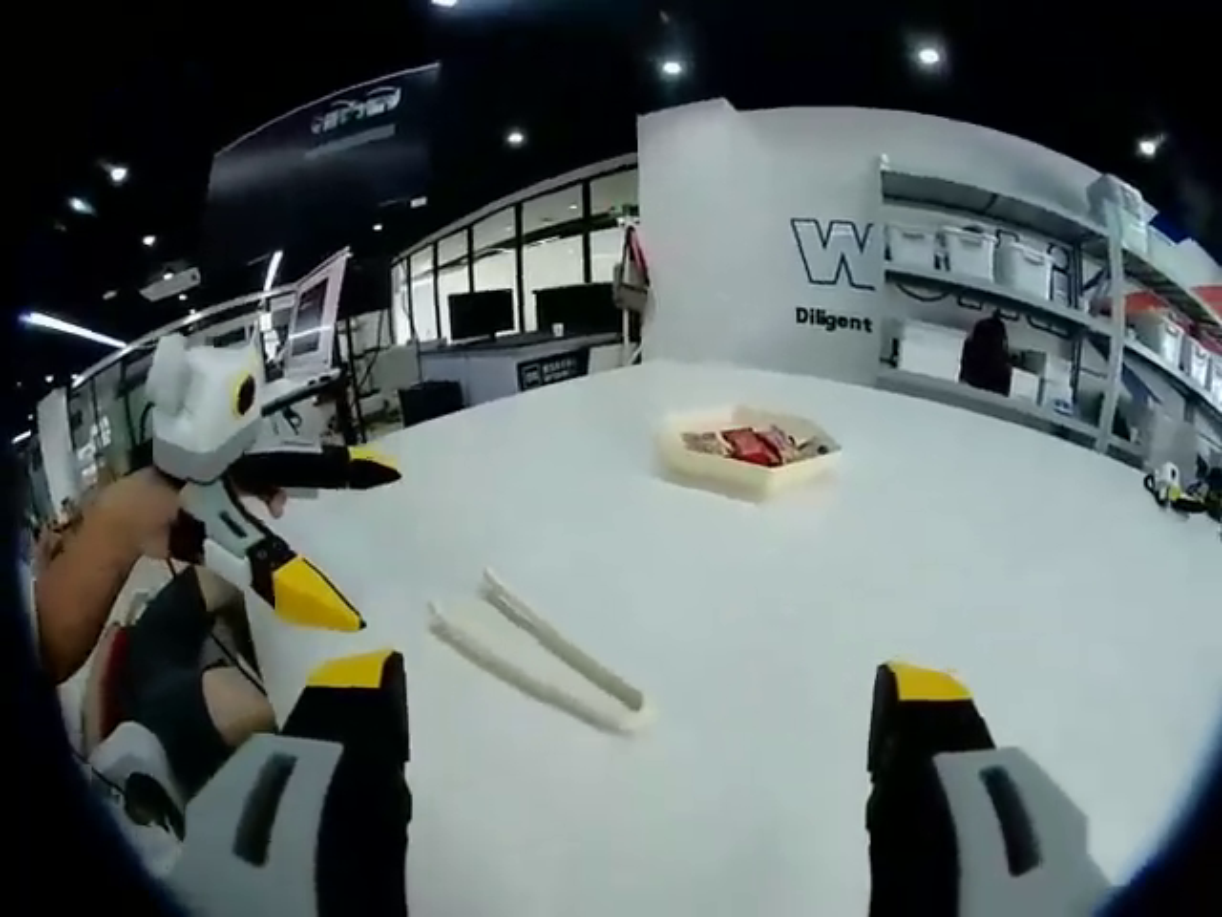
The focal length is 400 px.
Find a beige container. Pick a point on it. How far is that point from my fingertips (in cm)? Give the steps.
Where the fingertips would meet: pixel (667, 645), depth: about 12.8 cm
Beige container: pixel (728, 476), depth: about 38.7 cm
Forward = object depth - fingertip depth = 38.7 - 12.8 = 25.9 cm
Right of the fingertips: about 8.1 cm
Down from the fingertips: about -6.0 cm
Straight-line distance = sqrt(forward^2 + right^2 + down^2) = sqrt(25.9^2 + 8.1^2 + (-6.0)^2) = 27.8 cm
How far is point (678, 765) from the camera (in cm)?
14.8
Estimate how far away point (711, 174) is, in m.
2.100
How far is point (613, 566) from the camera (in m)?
0.288
